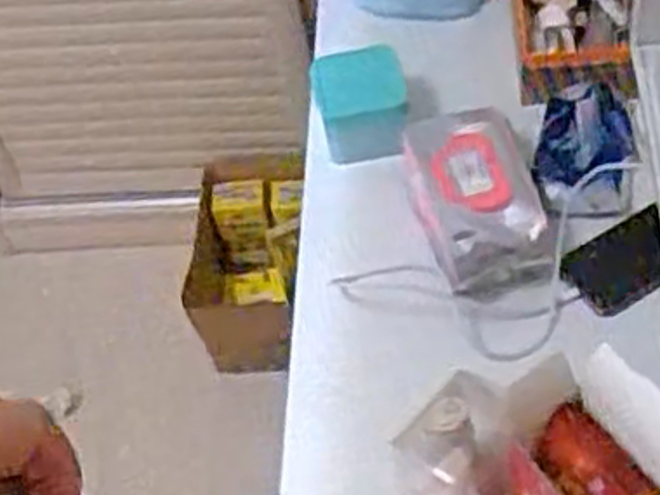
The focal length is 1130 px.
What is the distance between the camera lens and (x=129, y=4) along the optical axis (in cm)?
207.8

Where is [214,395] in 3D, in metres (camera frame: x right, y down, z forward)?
(-0.230, 0.296, 2.279)

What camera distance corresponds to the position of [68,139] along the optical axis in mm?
2375

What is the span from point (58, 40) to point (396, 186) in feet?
3.760

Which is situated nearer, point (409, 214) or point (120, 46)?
point (409, 214)

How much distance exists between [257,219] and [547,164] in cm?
113.9

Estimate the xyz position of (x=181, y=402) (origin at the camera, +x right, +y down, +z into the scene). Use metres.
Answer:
(-0.297, 0.311, 2.295)

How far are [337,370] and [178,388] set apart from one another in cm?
120.0

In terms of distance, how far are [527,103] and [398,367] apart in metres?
0.442

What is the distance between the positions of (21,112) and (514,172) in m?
1.446

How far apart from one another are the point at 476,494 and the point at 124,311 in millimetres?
1498

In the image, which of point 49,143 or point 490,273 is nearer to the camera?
point 490,273

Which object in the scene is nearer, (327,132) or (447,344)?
(447,344)

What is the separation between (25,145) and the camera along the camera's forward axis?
2420 millimetres

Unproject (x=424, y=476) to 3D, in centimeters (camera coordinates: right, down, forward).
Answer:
(8.9, 21.8, 106.1)

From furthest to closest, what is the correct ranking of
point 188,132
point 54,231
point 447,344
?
1. point 54,231
2. point 188,132
3. point 447,344

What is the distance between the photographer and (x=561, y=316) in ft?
3.767

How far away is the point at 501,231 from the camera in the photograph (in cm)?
113.3

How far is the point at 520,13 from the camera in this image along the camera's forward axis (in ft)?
4.806

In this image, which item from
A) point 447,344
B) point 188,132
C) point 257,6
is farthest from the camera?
point 188,132

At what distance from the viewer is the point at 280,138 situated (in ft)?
7.515

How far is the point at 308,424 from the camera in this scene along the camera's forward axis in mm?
1131

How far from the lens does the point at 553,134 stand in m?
1.288
